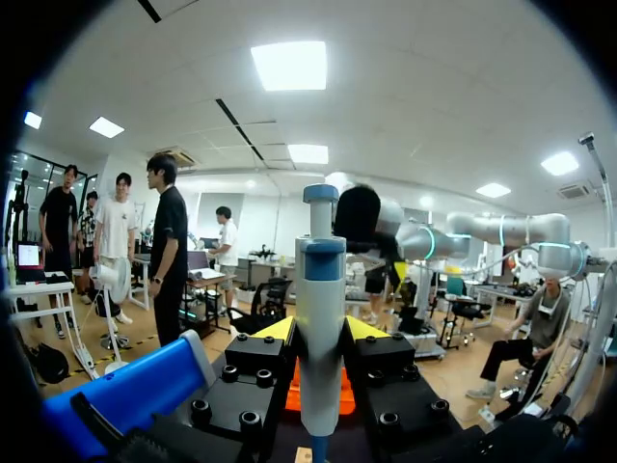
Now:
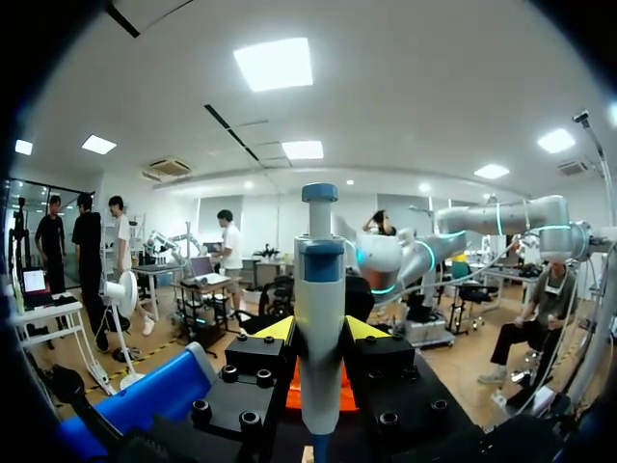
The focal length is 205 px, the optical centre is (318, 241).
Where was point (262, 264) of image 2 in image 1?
[257, 264]
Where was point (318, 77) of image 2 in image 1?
[331, 82]
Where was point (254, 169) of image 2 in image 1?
[257, 168]
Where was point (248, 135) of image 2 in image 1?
[255, 134]
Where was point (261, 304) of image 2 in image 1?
[254, 303]
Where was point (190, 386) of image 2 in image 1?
[183, 376]
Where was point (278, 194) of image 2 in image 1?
[279, 196]
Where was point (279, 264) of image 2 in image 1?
[274, 266]
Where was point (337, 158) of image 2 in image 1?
[342, 165]
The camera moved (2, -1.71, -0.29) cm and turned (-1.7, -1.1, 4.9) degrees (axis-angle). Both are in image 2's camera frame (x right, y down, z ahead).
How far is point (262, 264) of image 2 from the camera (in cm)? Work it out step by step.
In image 1: (257, 264)
Lens distortion: small
Without the rotation = (257, 264) rotated by (1.7, 1.1, -4.9) degrees = (263, 263)
Shift in x = 263 - 262 = 1 px, too small to triangulate
Estimated depth ≈ 397.5 cm
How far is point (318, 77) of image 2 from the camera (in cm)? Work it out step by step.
In image 1: (331, 82)
Lens distortion: too large to triangulate
Estimated depth ≈ 142.2 cm
